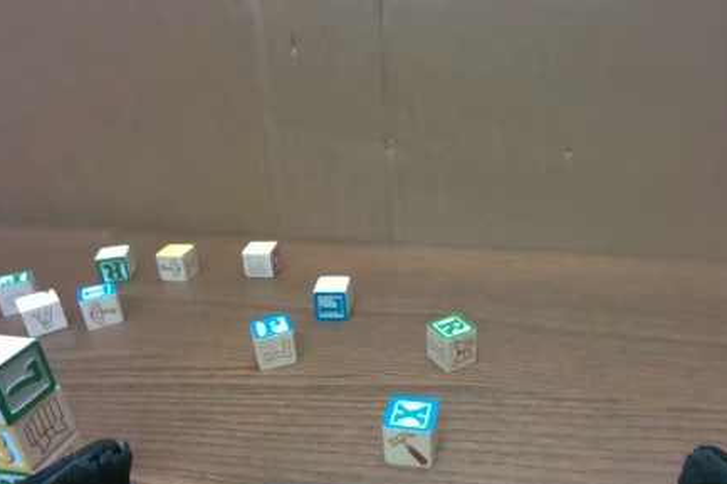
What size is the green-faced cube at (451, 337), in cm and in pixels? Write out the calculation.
Real span ≈ 4.3 cm
Opposite edges: (451, 315), (451, 370)
Span in pixels = 370 - 315 = 55 px
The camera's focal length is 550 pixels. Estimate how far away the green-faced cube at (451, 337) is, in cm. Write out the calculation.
Distance from the camera = focal length * real span / span in pixels = 550 * 4.3 / 55 = 43.0 cm
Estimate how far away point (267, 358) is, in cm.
42.7
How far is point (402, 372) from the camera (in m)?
0.424
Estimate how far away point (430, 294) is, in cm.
53.7
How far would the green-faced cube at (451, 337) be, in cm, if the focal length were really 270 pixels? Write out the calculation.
Distance from the camera = focal length * real span / span in pixels = 270 * 4.3 / 55 = 21.1 cm
